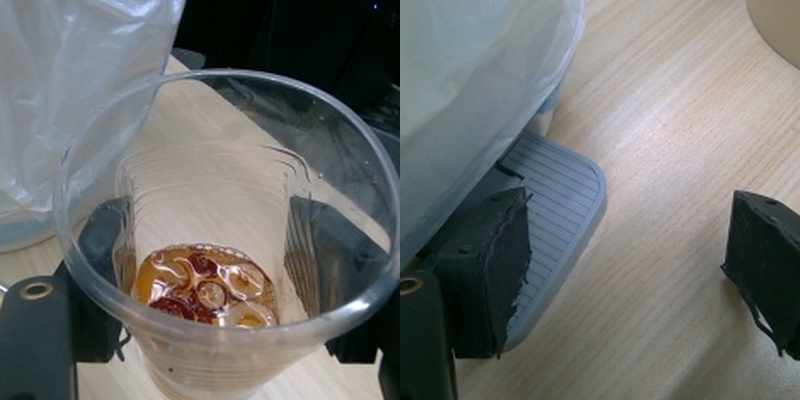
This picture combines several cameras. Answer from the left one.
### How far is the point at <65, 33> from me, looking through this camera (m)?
0.184

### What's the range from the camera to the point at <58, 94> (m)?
0.202

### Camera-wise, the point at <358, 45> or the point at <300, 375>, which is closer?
point at <300, 375>

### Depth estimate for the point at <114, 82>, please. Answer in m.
0.212

